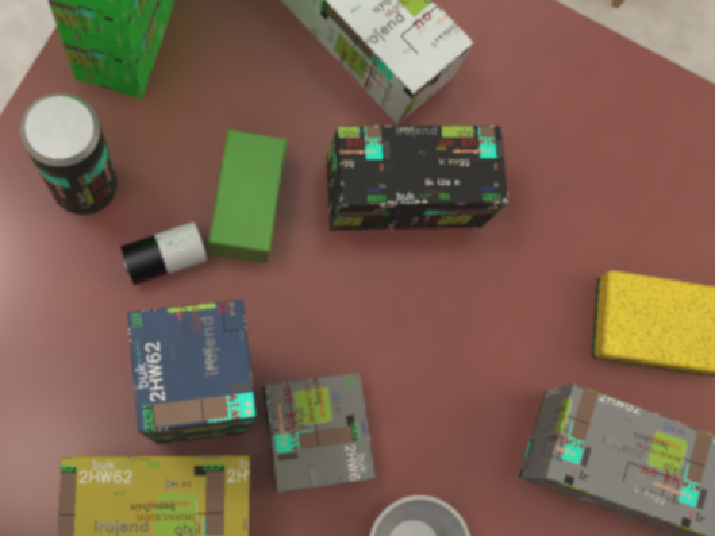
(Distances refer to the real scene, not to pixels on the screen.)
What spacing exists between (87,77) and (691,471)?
0.569m

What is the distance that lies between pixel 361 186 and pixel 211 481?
244mm

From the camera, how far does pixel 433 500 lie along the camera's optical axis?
29.43 inches

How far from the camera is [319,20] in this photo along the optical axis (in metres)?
0.818

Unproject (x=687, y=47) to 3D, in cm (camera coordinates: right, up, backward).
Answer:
(66.0, 44.1, -197.4)

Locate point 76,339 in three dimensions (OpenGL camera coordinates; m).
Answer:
(-0.221, -0.056, -0.766)

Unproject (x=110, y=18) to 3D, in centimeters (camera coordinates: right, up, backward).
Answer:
(-17.2, 17.3, -67.9)

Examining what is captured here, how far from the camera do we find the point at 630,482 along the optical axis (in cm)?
73.5

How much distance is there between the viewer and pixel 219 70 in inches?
32.69

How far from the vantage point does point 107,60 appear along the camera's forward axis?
2.468 feet

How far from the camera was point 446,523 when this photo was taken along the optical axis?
763mm

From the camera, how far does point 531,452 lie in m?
0.782

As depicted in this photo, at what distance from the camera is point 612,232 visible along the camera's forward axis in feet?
2.788

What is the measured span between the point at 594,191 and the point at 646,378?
0.548ft

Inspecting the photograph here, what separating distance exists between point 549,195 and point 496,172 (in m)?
0.105

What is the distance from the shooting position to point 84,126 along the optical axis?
2.186 feet

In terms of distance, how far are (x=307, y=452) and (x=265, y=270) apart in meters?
0.154
